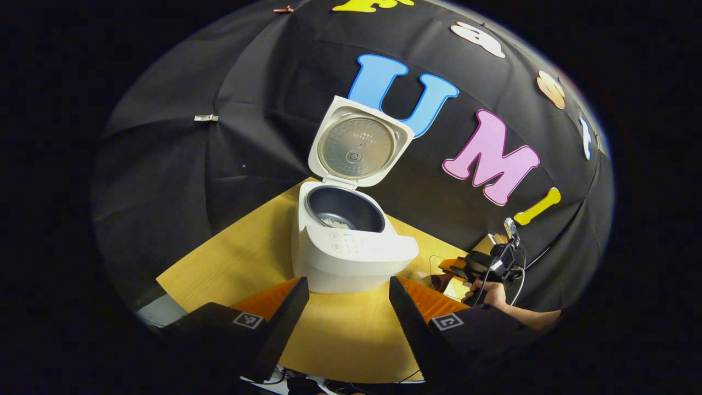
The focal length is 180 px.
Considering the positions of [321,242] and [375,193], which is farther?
[375,193]

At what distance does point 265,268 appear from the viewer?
13.12 inches

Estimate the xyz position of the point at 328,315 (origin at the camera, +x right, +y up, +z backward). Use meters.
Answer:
(-0.047, -0.263, -0.292)

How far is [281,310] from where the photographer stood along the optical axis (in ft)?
0.282

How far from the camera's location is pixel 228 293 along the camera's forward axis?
0.773 ft

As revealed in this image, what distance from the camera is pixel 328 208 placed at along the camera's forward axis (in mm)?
509

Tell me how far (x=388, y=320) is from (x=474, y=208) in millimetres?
585

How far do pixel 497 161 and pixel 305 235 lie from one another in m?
0.653

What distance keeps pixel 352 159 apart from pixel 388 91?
28.1 cm

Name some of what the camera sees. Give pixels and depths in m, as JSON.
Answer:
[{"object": "white cooker", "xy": [351, 247], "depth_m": 0.256}]

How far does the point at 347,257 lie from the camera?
0.242 metres

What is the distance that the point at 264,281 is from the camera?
0.303 metres

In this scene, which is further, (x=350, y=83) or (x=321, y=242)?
(x=350, y=83)

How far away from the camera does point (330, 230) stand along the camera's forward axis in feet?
0.871

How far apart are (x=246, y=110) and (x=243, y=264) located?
0.615m

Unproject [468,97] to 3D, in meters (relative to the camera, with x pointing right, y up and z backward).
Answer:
(0.363, 0.373, -0.360)

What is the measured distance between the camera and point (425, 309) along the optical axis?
0.280 ft
